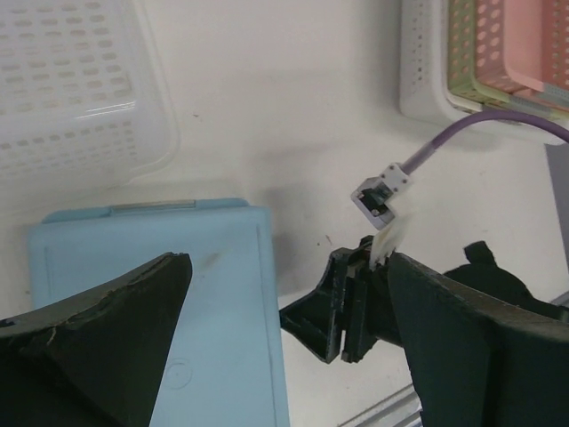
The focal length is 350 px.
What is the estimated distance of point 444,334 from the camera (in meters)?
0.094

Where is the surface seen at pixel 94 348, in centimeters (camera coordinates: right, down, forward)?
(-4.5, 3.1, 8.2)

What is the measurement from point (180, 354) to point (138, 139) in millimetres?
187

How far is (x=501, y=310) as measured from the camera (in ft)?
0.273

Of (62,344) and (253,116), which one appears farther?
(253,116)

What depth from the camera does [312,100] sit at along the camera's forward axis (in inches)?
17.29

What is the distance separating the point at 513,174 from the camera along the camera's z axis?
1.941 feet

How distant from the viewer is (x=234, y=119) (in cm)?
39.8

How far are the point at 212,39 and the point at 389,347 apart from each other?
449mm

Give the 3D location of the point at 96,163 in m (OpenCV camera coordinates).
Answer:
(-0.171, -0.049, 0.314)

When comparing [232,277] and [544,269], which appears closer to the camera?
[232,277]

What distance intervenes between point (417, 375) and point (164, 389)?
235 mm

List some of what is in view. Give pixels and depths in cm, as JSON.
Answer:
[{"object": "blue tub", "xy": [133, 258], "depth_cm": 27.1}]

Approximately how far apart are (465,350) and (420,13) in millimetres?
460

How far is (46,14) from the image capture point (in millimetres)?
243

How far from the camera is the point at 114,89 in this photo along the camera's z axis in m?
0.257

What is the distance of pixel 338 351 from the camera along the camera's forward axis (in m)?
0.302

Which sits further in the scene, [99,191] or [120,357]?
[99,191]
